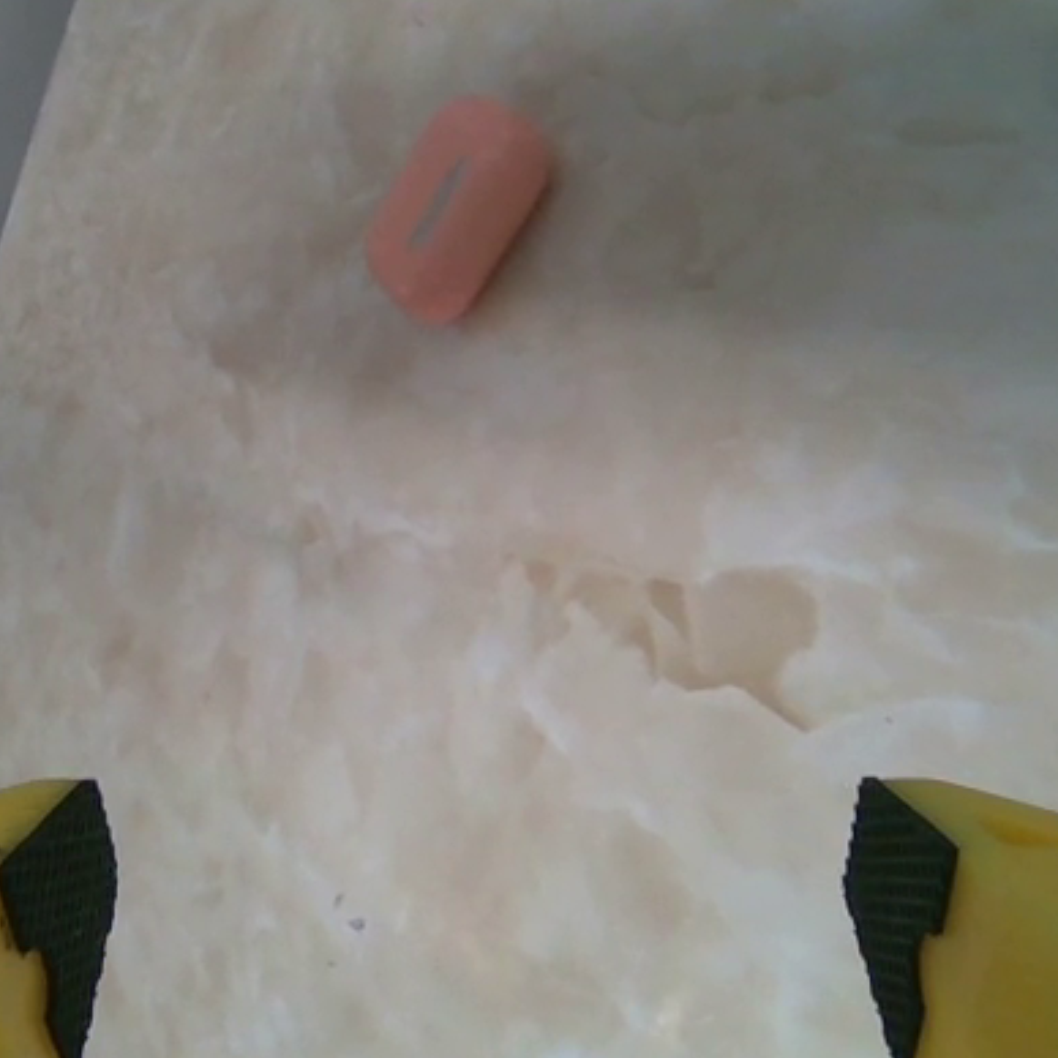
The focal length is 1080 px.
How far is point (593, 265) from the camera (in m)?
0.264
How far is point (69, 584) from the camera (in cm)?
43.3
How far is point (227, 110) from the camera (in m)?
0.428
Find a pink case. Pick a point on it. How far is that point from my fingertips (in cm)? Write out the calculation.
Where the fingertips would meet: at (485, 834), depth ≈ 9.3 cm
Pink case: at (459, 208), depth ≈ 27.3 cm
Ahead = object depth - fingertip depth = 27.3 - 9.3 = 18.0 cm
Right of the fingertips ≈ -0.5 cm
Down from the fingertips ≈ -9.1 cm
Total distance = sqrt(ahead^2 + right^2 + down^2) = sqrt(18.0^2 + (-0.5)^2 + (-9.1)^2) = 20.2 cm
